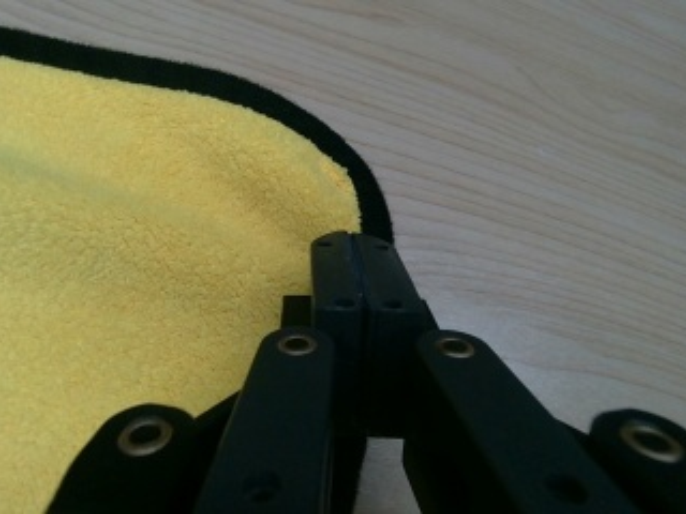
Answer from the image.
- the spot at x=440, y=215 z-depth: 13.0 cm.
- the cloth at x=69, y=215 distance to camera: 8.7 cm.
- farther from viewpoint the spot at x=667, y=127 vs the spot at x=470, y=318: The spot at x=667, y=127.
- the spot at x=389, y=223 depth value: 12.5 cm.
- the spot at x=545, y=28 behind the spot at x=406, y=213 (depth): 5.1 cm.
